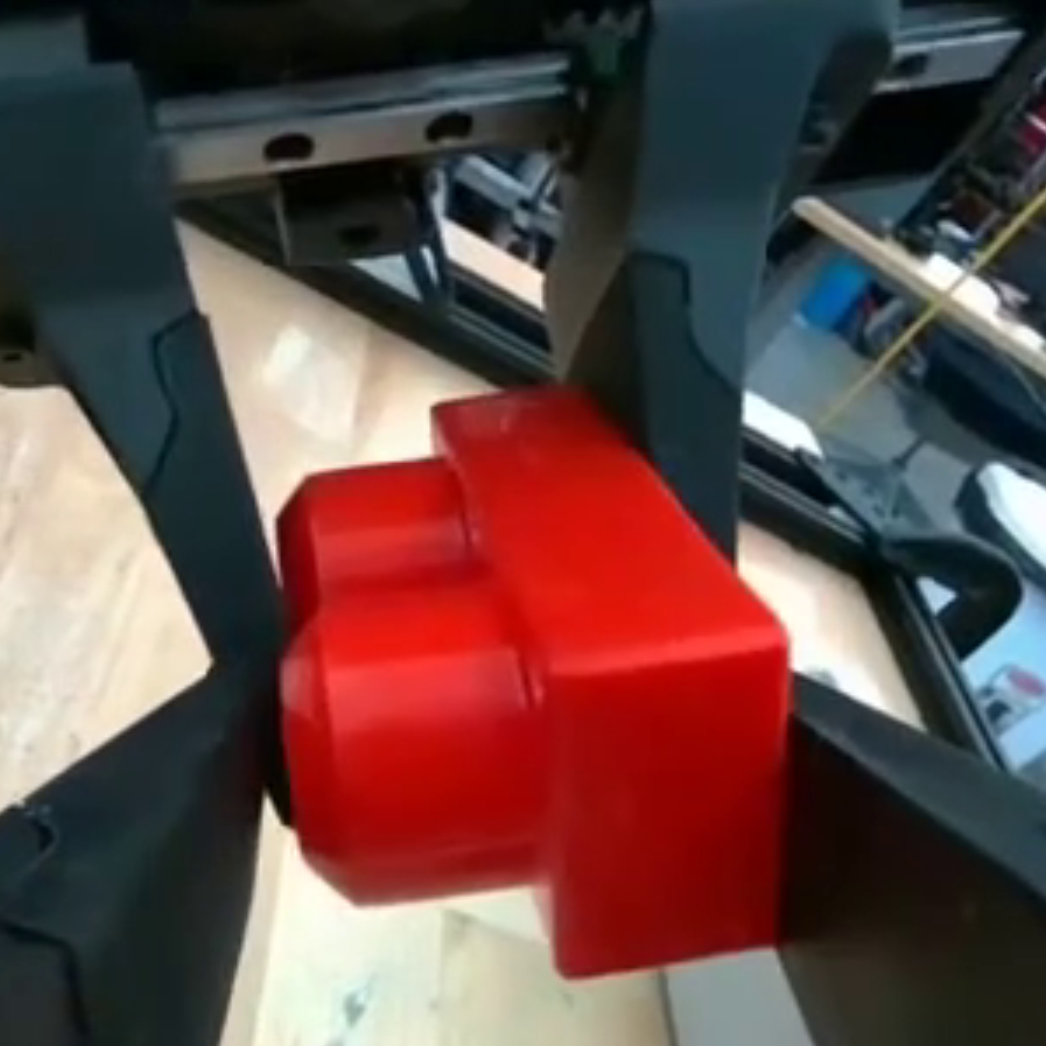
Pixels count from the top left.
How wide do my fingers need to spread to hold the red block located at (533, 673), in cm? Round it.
4
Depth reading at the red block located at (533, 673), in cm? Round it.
9
